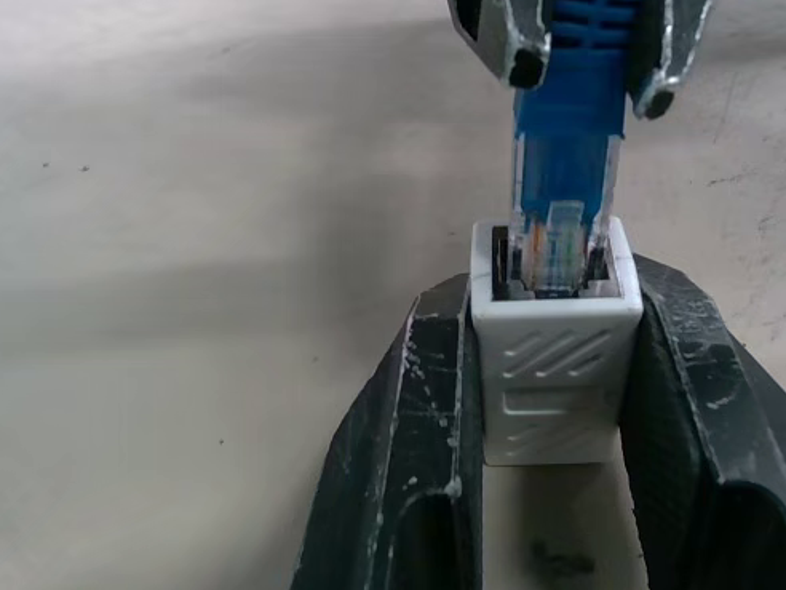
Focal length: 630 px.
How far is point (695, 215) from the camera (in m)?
0.14
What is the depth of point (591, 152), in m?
0.07
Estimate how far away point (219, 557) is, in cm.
8.5
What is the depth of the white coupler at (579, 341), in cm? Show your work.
Actual size ~ 1.9 cm
Edges: (479, 345), (635, 339)
Apparent size = sqrt((635 - 479)**2 + (345 - 339)**2) = 156 px
Depth = focal length * actual size / apparent size = 630 * 1.9 / 156 = 7.7 cm
